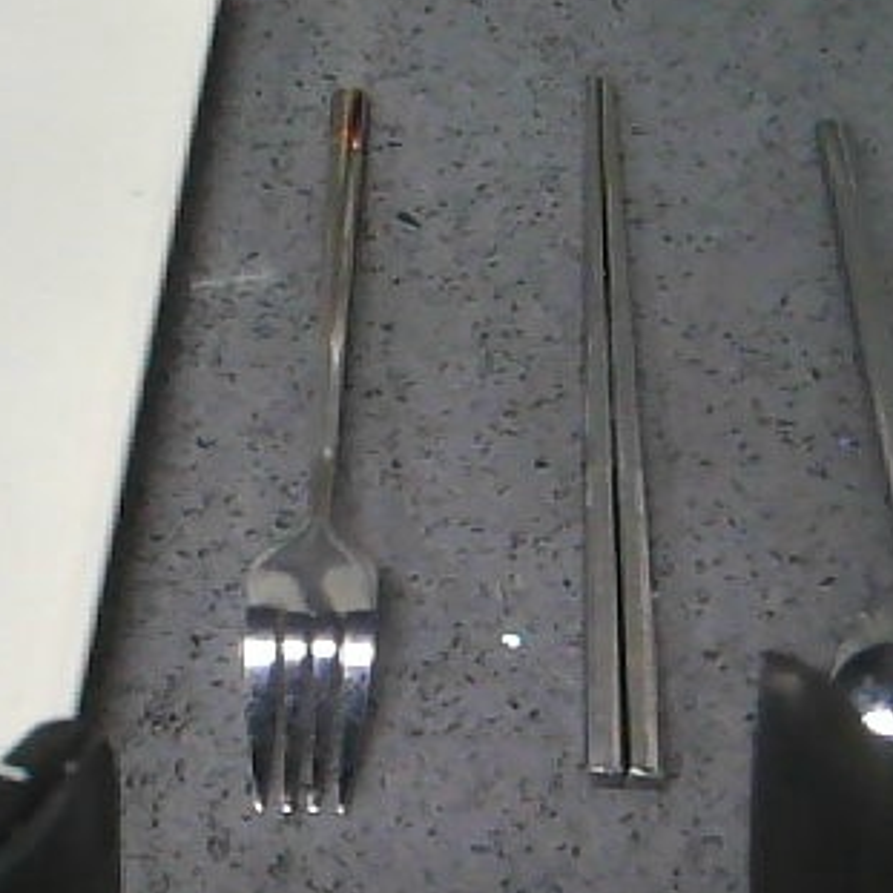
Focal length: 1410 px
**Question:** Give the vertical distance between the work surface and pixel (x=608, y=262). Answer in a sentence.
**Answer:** Measured up from the work surface, pixel (x=608, y=262) is at 0.0 cm.

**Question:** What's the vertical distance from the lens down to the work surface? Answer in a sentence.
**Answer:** The camera is 24.3 cm above the work surface.

